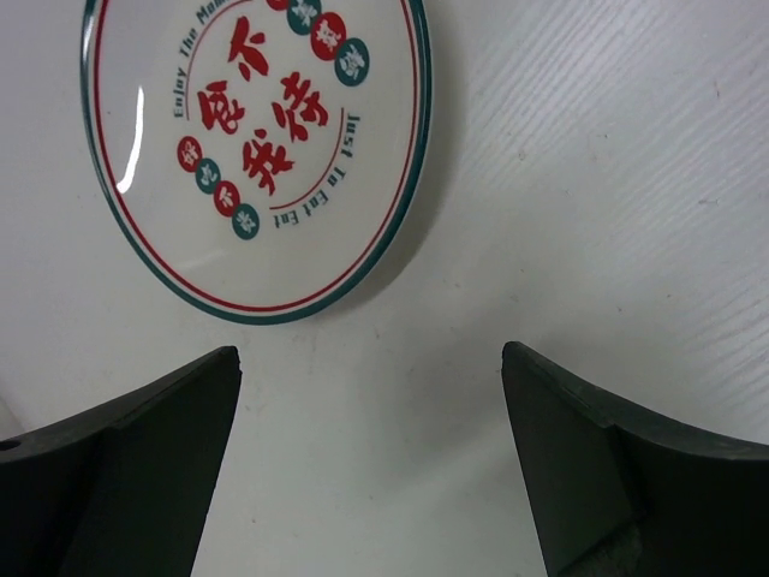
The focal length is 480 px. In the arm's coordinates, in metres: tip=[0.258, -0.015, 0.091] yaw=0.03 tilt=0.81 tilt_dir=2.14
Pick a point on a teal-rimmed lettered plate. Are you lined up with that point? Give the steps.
Teal-rimmed lettered plate: pixel (257, 129)
Where the gripper would land if it went straight down: (448, 308)
Gap right in the image ≈ -0.093 m
Gap up in the image ≈ 0.080 m
Image right, in the arm's axes = (cos(yaw), sin(yaw)) = (cos(0.03), sin(0.03)) = (1.000, 0.030)
Image up, in the arm's axes = (-sin(yaw), cos(yaw)) = (-0.030, 1.000)
Move = gap right × image right + gap up × image up = -0.093 × (1.000, 0.030) + 0.080 × (-0.030, 1.000) = (-0.095, 0.077) m
Goal = tip + move = (0.258, -0.015) + (-0.095, 0.077) = (0.163, 0.062) m
Distance to move = √((-0.095)² + 0.077²) = 0.122 m
Lined up (within 0.02 m)? 0.122 ≥ 0.02, so no
